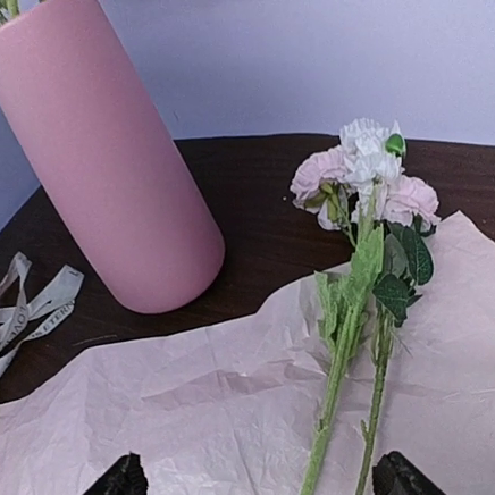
Question: Which side of the stem at column 383, row 340 is the inner side, facing the vase at column 83, row 118, in the image, left or right?
Answer: left

Question: An instruction says 'move ___ from the stem at column 383, row 340 to reach the vase at column 83, row 118' in the camera's view. Which word would make it wrong, right or left?
Answer: right

